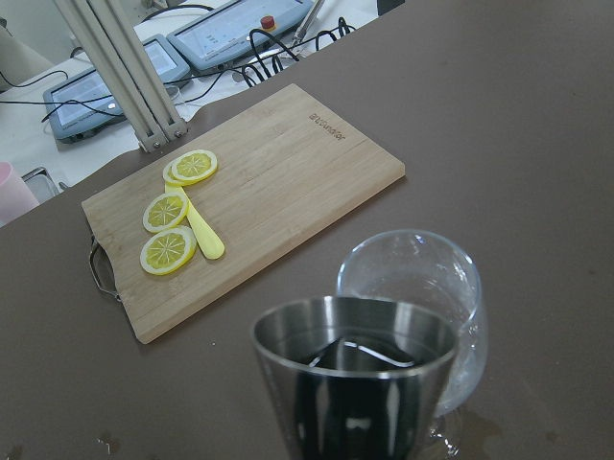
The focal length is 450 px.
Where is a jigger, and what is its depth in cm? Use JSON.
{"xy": [329, 406], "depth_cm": 16.9}
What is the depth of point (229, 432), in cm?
36.8
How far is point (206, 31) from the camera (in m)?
1.00
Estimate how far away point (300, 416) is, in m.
0.18
